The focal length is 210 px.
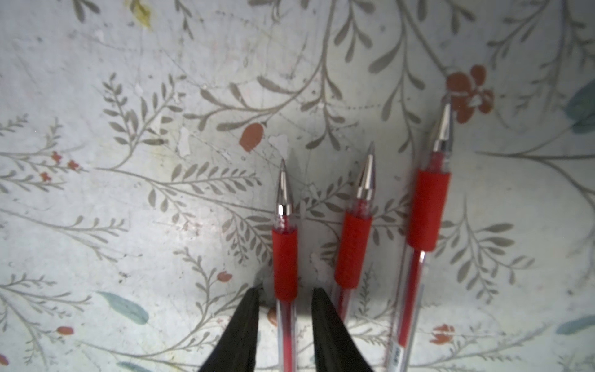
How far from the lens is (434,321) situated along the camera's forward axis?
10.3 centimetres

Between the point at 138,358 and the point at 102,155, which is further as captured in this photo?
the point at 138,358

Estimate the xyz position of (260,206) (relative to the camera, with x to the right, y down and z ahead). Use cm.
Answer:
(-1.2, 0.9, 8.7)

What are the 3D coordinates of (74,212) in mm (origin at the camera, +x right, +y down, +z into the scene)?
(-90, 12, 88)

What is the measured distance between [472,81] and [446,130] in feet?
0.058

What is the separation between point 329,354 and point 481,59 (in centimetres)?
10.7

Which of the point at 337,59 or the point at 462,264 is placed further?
the point at 462,264

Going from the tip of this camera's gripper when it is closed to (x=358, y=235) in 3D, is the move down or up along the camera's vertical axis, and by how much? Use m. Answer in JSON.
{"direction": "up", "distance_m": 0.031}

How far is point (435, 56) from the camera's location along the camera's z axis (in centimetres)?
7.3

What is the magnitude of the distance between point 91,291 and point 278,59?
128 mm

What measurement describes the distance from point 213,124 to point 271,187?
31mm

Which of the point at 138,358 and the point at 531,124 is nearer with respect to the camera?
the point at 531,124

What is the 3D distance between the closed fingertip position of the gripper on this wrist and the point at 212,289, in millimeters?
37

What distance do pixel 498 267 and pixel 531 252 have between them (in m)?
0.015

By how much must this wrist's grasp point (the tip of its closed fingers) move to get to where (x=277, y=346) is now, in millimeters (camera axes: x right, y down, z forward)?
(-6, 27, 11)

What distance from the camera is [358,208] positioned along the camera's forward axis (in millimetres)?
82

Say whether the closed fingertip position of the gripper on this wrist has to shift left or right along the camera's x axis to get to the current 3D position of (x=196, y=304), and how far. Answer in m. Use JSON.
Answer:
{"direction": "left", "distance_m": 0.044}

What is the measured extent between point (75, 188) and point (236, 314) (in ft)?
0.265

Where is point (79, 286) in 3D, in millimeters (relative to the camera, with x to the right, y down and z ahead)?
(-97, 45, 97)

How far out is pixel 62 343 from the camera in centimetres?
10.6

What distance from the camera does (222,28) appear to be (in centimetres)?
7.1

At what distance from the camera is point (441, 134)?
7.8cm

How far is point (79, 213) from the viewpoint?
88mm

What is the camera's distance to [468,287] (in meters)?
0.097

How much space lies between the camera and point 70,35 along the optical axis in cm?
7.1
